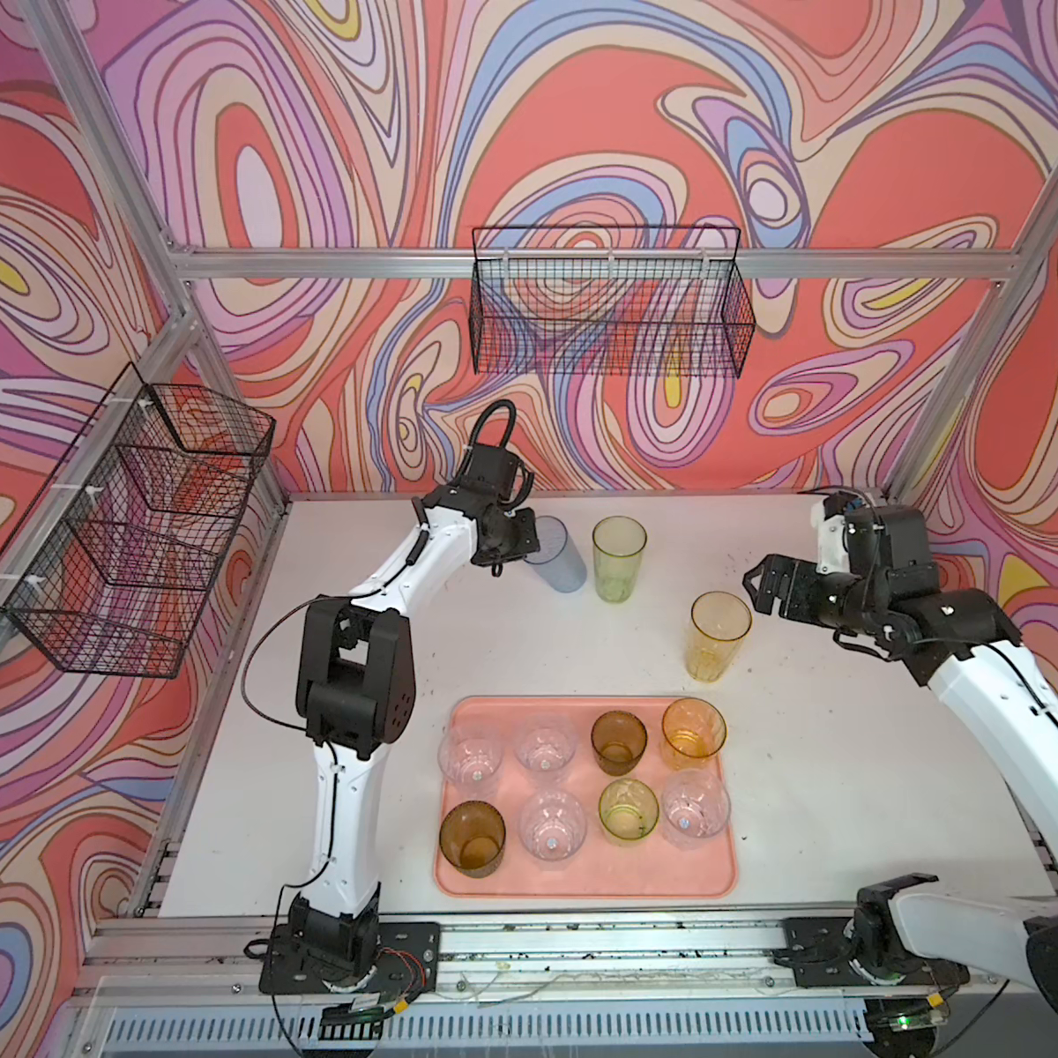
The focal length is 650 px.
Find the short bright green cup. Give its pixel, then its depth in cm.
(628, 800), 84.6 cm
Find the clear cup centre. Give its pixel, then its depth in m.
(696, 808), 0.853 m
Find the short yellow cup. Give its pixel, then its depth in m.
(693, 731), 0.917 m
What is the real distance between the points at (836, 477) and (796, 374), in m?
0.27
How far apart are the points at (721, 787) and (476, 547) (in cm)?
48.0
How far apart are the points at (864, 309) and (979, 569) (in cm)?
44.9
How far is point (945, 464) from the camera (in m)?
1.13
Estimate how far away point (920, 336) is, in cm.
102.6
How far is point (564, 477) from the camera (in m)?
1.25
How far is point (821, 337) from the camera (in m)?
1.03
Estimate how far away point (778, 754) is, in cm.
91.3
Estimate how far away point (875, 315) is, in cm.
100.1
